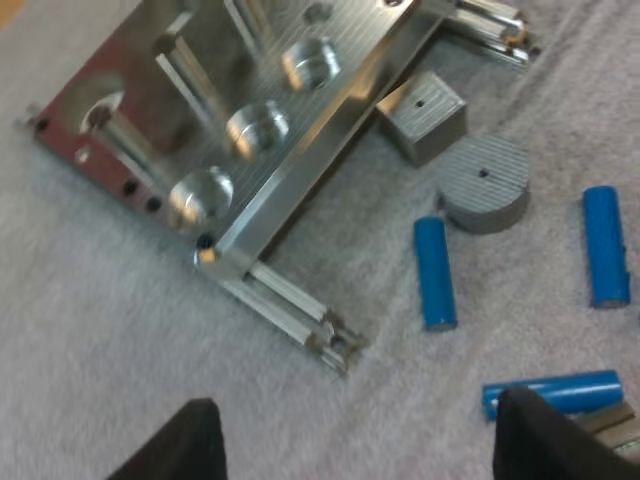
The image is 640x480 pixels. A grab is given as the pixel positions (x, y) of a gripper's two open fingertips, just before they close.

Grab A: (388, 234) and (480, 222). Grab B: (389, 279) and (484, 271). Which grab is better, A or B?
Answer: B

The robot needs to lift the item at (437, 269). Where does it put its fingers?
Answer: [[401, 279], [471, 271]]

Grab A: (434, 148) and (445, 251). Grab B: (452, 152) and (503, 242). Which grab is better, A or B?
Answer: B

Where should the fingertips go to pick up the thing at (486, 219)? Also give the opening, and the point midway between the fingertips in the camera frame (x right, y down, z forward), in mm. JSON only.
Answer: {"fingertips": [[425, 198], [547, 185]], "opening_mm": 69, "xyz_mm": [90, -35, 360]}

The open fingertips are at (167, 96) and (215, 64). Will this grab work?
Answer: Yes

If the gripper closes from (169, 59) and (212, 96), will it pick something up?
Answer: Yes

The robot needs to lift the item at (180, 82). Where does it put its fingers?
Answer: [[162, 98], [217, 58]]

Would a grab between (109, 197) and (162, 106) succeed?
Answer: Yes

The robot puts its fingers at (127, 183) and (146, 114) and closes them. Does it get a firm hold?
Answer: Yes

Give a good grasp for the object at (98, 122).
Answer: [[104, 171], [155, 123]]

